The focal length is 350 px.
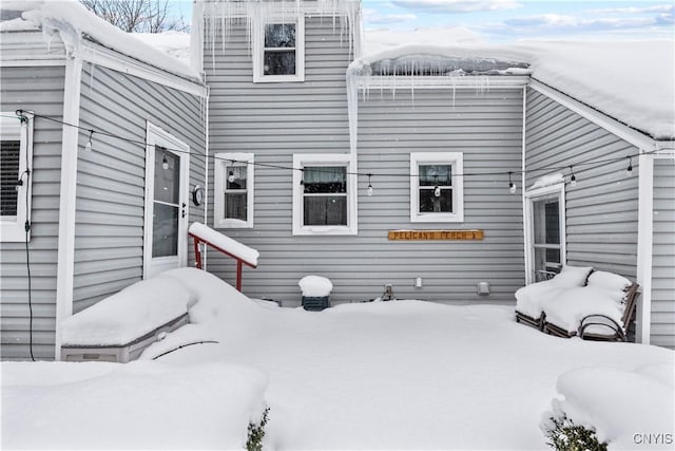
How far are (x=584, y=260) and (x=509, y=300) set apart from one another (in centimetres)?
192

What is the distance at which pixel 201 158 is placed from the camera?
7035mm

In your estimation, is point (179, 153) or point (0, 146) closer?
point (0, 146)

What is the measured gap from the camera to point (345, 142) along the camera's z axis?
717 centimetres

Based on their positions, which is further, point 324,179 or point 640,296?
point 324,179

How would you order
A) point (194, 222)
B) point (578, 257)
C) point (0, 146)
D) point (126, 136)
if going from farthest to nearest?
point (194, 222) → point (578, 257) → point (126, 136) → point (0, 146)

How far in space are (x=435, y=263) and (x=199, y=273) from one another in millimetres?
4447

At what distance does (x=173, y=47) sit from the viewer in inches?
344

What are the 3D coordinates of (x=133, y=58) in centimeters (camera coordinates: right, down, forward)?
(-269, -220, 458)

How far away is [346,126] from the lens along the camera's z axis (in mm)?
7188

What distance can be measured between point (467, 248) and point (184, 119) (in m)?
5.96

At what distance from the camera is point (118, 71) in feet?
14.5

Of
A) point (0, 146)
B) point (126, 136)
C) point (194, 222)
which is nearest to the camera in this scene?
point (0, 146)

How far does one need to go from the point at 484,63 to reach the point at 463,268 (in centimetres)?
415

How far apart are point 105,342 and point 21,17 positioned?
11.4 feet

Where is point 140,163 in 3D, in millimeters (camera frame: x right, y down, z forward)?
(-2777, -879, 4906)

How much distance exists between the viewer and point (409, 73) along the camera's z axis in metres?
7.14

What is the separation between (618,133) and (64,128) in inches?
265

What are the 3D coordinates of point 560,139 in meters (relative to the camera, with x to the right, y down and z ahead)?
(3.84, -1.47, 5.98)

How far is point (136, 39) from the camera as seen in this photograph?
4742 millimetres

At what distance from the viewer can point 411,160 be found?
7117 mm

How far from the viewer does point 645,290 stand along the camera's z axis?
426 centimetres
